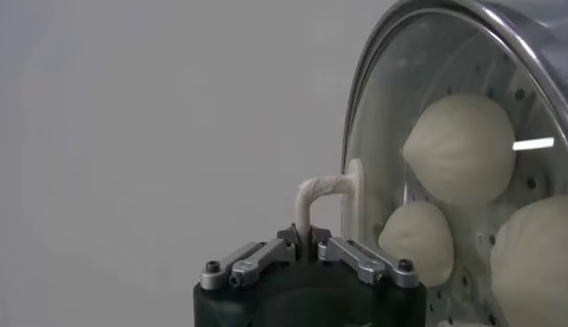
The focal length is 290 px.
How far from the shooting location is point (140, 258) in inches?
19.03

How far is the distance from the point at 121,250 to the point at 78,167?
15.7 cm

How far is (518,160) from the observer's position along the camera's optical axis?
183 millimetres

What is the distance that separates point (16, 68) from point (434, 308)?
730mm

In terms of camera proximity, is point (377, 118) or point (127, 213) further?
point (127, 213)

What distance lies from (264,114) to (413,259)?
38.3 cm

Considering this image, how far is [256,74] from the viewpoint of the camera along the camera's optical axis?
0.57 meters

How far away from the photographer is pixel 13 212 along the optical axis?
1.521 feet

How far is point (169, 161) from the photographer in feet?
1.69

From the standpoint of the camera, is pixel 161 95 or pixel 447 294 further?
pixel 161 95

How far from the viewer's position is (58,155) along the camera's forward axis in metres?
0.49

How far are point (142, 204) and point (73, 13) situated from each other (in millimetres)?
372

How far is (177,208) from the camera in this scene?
503 millimetres

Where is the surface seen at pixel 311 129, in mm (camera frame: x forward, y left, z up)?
(558, -53, 74)

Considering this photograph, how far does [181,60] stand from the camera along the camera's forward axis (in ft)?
1.83

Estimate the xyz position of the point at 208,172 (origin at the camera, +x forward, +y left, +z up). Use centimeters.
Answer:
(52.2, 13.5, -0.8)

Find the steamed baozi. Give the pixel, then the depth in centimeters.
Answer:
(466, 149), 18.8 centimeters
